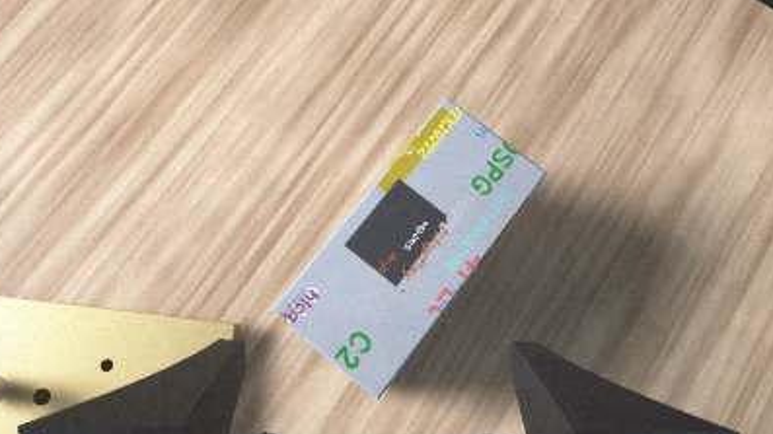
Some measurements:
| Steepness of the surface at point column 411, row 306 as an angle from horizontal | 0° |
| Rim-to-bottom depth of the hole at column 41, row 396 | 0.010 m |
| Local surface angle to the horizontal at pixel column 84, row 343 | 0° |
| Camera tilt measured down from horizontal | 77° |
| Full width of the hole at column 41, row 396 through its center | 0.007 m |
